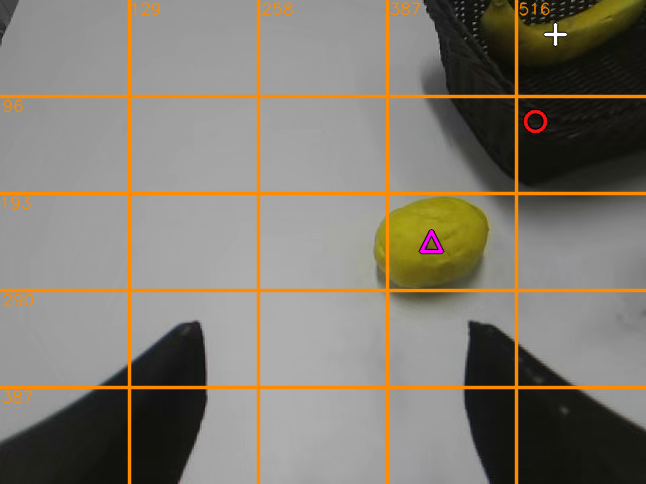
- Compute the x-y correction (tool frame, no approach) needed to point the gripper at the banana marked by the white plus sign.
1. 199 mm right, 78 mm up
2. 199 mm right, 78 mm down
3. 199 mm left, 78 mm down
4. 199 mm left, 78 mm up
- 1
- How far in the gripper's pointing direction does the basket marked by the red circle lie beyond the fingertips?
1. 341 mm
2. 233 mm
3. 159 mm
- 2
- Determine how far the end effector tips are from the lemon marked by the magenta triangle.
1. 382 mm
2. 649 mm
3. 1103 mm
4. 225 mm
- 4
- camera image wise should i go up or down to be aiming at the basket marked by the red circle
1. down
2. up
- 2
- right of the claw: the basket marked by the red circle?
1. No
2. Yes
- 2
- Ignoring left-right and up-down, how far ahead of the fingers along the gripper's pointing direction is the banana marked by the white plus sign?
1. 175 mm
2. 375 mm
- 2
